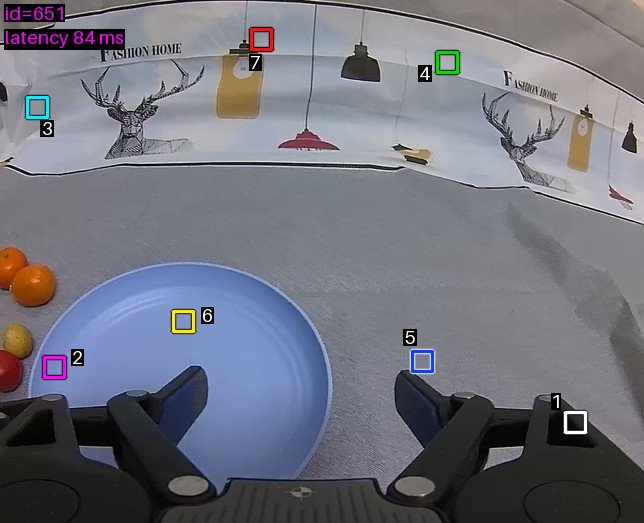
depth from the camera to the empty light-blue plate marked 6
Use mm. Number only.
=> 274
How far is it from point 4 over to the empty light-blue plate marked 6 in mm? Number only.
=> 524
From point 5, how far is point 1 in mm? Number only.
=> 210
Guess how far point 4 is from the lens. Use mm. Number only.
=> 517
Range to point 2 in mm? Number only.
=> 212
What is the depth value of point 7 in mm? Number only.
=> 487
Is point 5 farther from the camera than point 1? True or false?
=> true
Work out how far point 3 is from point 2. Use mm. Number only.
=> 490
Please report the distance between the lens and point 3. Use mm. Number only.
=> 457
